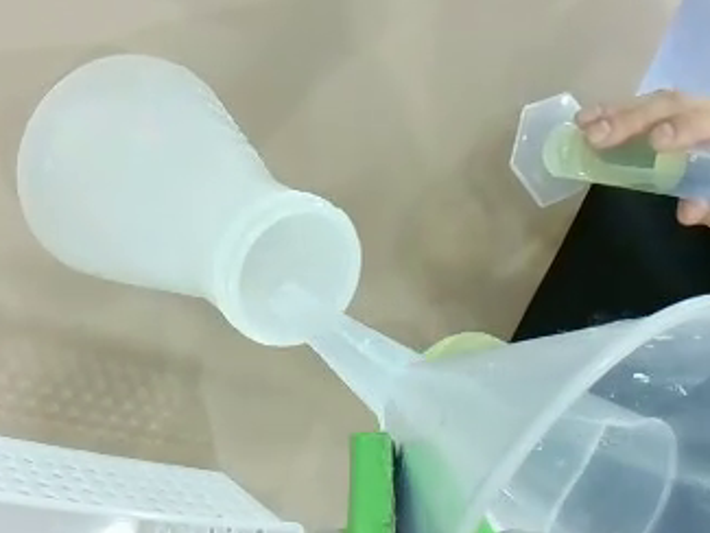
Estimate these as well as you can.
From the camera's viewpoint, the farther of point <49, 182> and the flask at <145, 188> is point <49, 182>.
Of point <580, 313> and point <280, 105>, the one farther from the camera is point <580, 313>.
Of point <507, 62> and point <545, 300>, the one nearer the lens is point <507, 62>.
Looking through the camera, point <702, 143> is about 0.353m away.
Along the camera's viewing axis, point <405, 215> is 0.477m out.
